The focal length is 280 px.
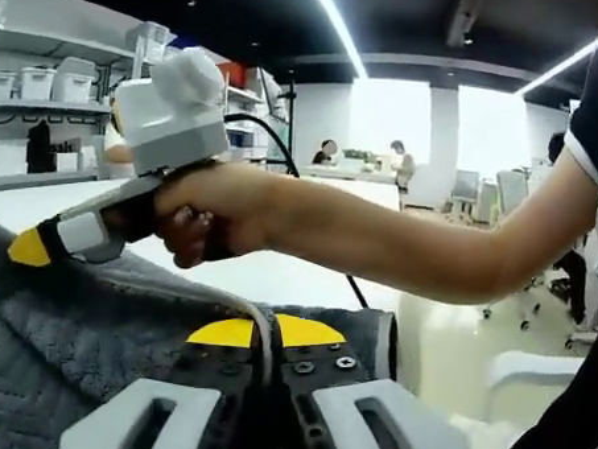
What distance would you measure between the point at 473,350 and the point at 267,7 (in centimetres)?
416.1

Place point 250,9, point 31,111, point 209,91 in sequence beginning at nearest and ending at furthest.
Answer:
1. point 209,91
2. point 31,111
3. point 250,9

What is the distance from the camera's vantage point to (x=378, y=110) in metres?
5.337

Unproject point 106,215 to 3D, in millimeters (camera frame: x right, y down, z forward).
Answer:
(-114, -2, 139)

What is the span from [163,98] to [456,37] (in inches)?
196.78

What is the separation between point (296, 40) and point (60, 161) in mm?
3983

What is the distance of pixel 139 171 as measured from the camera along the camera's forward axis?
0.150 m

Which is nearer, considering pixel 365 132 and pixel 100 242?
pixel 100 242

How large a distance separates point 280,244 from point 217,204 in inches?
1.87

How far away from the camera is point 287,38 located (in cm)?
390.2

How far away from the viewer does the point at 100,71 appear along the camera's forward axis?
219.0 cm

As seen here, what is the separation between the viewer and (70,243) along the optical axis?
0.128m

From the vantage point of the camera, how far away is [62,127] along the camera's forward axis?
6.459 feet

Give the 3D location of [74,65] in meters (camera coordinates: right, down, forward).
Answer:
(-1.800, -1.256, 1.456)

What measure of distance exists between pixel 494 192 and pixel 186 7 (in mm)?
5443

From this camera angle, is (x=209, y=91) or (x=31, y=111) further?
(x=31, y=111)

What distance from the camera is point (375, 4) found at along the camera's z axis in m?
2.937

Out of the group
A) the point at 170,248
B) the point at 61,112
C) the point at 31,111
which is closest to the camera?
the point at 170,248

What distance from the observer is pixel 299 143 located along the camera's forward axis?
5.930 m

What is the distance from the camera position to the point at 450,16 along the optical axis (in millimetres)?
2808

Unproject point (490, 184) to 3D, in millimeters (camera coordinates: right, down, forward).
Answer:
(3355, -569, 4028)

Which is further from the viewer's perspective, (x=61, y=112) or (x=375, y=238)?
(x=61, y=112)

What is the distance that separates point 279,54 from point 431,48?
2.907 metres
